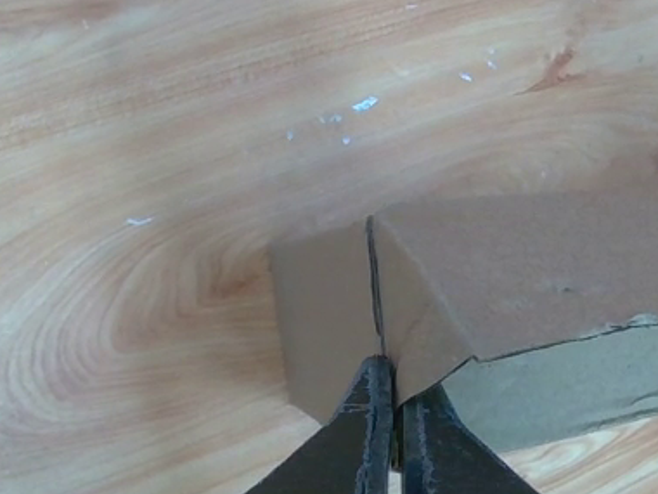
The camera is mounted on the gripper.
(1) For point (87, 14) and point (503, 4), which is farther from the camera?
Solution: Of the pair point (87, 14) and point (503, 4), the one farther out is point (503, 4).
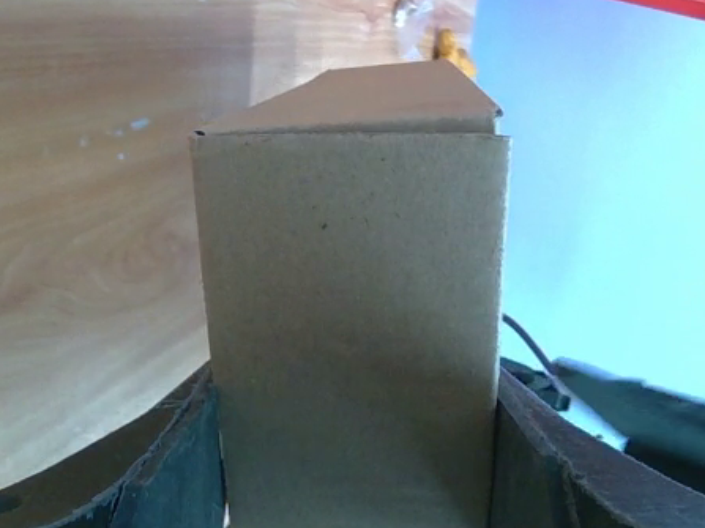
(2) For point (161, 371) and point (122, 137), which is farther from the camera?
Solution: Of the pair point (161, 371) and point (122, 137), the one farther out is point (161, 371).
